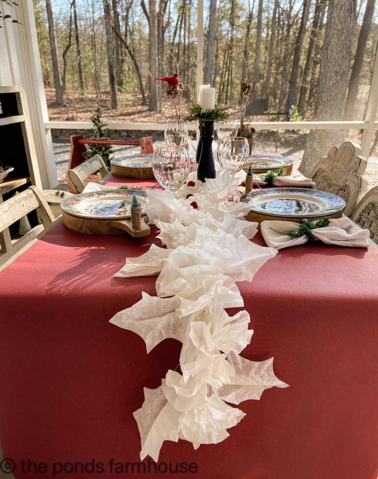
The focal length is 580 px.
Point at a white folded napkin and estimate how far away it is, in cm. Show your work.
Position in the image: (318, 233)
Opposite edges: (261, 232), (369, 234)
Apparent span = sqrt((369 - 261)^2 + (234 - 232)^2) = 108 px
Actual span ≈ 27.9 cm
Distance = focal length * actual span / apparent span = 580 * 27.9 / 108 = 149.8 cm
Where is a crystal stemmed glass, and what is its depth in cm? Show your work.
Position in the image: (233, 155)
Opposite edges: (228, 200), (235, 137)
Apparent span = sqrt((235 - 228)^2 + (200 - 137)^2) = 63 px
Actual span ≈ 20.1 cm
Distance = focal length * actual span / apparent span = 580 * 20.1 / 63 = 185.0 cm
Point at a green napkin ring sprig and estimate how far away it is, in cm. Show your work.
Position in the image: (308, 229)
Opposite edges: (290, 237), (329, 220)
Apparent span = sqrt((329 - 290)^2 + (237 - 220)^2) = 43 px
Actual span ≈ 11.1 cm
Distance = focal length * actual span / apparent span = 580 * 11.1 / 43 = 149.7 cm
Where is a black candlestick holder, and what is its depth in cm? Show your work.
Position in the image: (205, 152)
Opposite edges: (205, 181), (206, 121)
Apparent span = sqrt((206 - 205)^2 + (181 - 121)^2) = 60 px
Actual span ≈ 19.4 cm
Distance = focal length * actual span / apparent span = 580 * 19.4 / 60 = 187.5 cm
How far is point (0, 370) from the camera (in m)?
1.359
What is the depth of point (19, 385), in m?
1.363
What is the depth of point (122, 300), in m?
1.292
